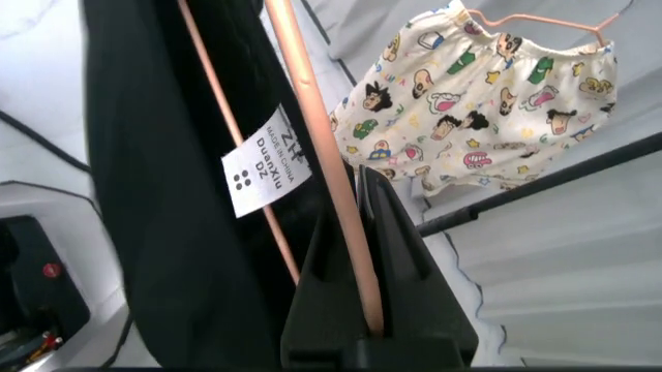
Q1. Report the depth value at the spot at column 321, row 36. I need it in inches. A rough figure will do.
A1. I'd estimate 67 inches.

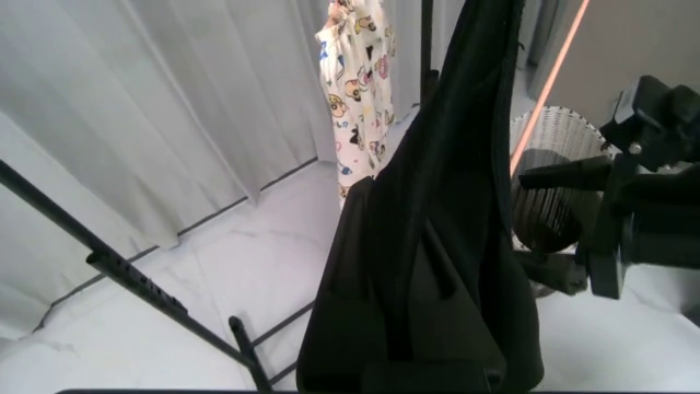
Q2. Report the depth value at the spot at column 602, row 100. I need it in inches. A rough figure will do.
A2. I'd estimate 59 inches.

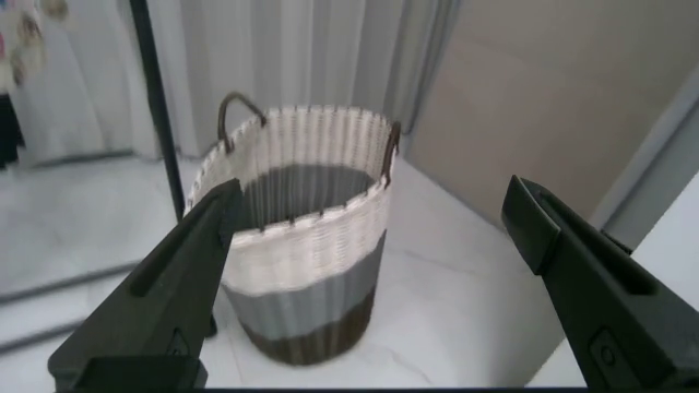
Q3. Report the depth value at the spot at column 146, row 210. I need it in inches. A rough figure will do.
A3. I'd estimate 44 inches.

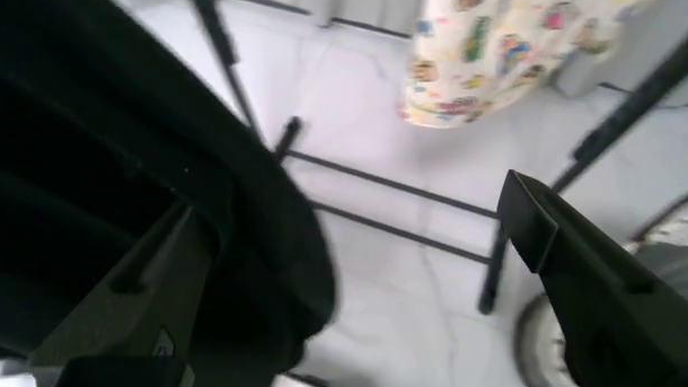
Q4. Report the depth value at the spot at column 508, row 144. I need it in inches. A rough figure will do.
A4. I'd estimate 46 inches.

